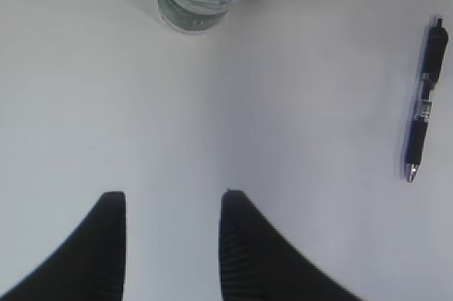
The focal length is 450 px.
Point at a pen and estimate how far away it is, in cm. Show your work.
Location: (437, 39)
Edges: (407, 179), (442, 19)
Span in the image = sqrt((442 - 407)^2 + (179 - 19)^2) = 164 px
Physical span: about 14.7 cm
Depth = focal length * physical span / span in the image = 450 * 14.7 / 164 = 40.3 cm
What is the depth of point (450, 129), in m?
0.408
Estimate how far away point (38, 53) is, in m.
0.388
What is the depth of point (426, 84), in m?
0.406
